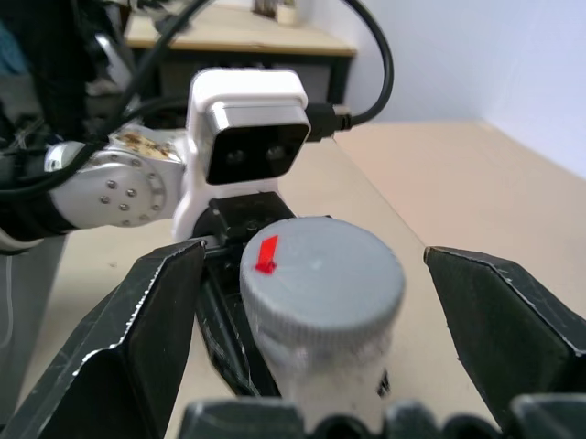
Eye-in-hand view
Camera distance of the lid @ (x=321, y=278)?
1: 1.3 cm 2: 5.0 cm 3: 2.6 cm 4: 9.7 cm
4
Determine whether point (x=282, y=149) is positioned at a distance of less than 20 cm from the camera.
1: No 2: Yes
2
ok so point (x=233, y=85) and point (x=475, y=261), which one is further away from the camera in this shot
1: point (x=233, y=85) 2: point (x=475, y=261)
1
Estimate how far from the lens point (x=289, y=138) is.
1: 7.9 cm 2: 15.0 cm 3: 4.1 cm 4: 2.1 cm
2
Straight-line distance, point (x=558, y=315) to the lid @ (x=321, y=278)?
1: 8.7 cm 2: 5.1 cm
2
